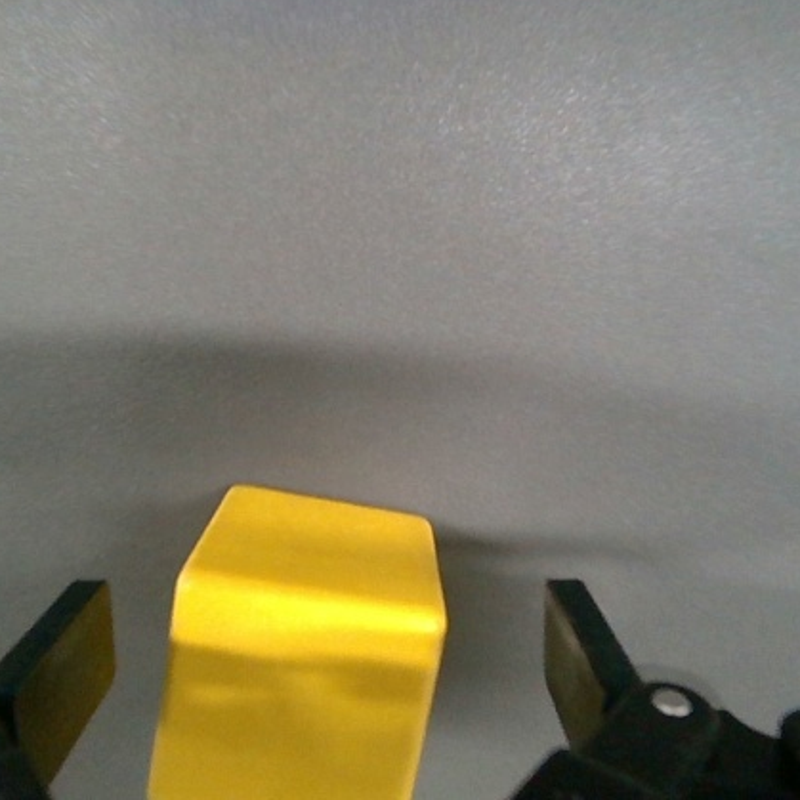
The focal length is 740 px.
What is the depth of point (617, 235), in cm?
17.2
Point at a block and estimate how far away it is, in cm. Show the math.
Pixel: (308, 619)
Opposite edges: (170, 638), (435, 674)
Size in the image = √((435 - 170)² + (674 - 638)²) = 267 px
Real size ≈ 4.6 cm
Distance from the camera = focal length × real size / size in the image = 740 × 4.6 / 267 = 12.7 cm
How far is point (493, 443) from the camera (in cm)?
17.7
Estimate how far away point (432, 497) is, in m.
0.179
